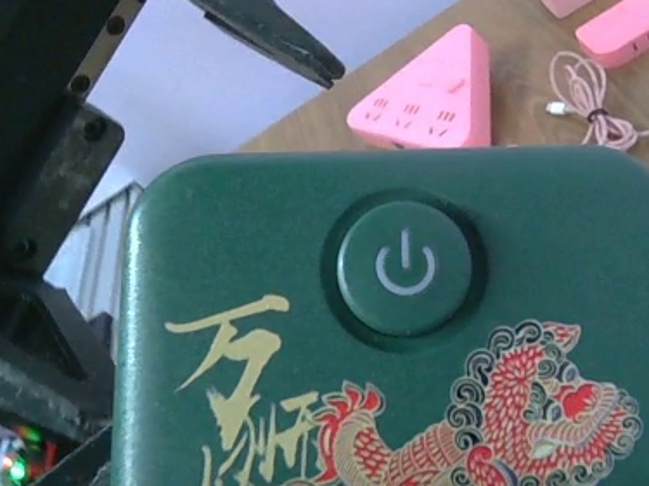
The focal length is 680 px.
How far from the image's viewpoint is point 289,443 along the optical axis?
6.6 cm

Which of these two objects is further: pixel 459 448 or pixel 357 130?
pixel 357 130

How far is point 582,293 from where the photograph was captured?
6.6 cm

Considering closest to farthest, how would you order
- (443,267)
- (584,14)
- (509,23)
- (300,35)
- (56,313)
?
1. (443,267)
2. (300,35)
3. (56,313)
4. (584,14)
5. (509,23)

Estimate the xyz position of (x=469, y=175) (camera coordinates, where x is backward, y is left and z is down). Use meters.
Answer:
(-0.068, -0.015, -0.007)

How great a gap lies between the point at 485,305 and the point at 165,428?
0.033 metres

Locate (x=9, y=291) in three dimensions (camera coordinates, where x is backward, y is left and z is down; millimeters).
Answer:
(-186, 81, 12)

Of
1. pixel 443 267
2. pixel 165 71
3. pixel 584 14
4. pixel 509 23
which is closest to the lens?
pixel 443 267

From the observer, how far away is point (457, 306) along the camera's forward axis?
6.5 centimetres

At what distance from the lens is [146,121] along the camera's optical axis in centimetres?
78.4

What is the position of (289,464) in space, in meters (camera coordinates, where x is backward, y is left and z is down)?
(-0.071, 0.003, 0.022)

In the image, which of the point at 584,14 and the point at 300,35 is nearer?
the point at 300,35

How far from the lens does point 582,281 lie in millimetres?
66

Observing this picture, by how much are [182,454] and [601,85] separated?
0.468 meters

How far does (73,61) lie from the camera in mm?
191

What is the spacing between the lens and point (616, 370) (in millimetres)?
65

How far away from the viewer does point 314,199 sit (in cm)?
6.8

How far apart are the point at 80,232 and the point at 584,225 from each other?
836 mm

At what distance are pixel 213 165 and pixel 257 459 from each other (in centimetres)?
2.9

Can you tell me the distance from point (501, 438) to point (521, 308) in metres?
0.013

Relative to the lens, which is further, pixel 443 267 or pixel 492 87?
pixel 492 87

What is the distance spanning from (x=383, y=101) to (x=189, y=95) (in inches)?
11.16

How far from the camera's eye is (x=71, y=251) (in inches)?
32.47
